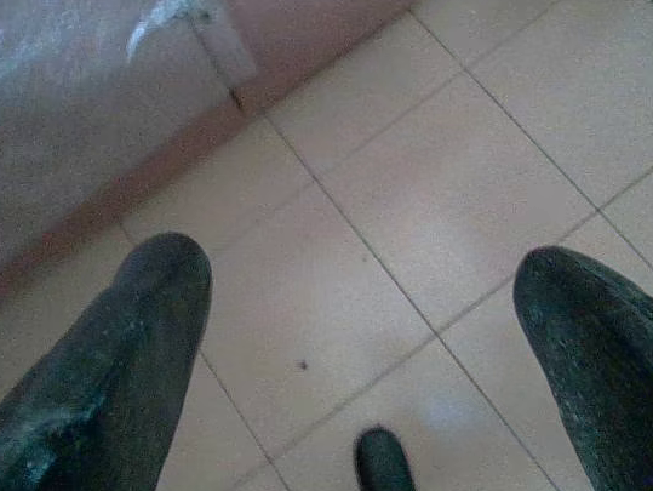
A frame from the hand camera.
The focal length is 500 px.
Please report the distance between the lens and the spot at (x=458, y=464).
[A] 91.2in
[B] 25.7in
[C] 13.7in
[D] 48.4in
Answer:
B
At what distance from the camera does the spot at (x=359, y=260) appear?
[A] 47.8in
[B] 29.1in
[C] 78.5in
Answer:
B
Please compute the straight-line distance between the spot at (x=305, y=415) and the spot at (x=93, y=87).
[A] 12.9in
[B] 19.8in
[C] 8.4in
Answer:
B
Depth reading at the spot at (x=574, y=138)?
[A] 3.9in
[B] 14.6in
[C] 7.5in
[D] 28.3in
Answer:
D
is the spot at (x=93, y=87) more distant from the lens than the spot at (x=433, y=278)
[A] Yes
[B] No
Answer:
B
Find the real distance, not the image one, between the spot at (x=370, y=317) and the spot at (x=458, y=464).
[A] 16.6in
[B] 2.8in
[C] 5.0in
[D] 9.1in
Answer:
D
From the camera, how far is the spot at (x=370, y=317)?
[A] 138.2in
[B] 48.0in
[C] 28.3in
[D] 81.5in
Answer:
C
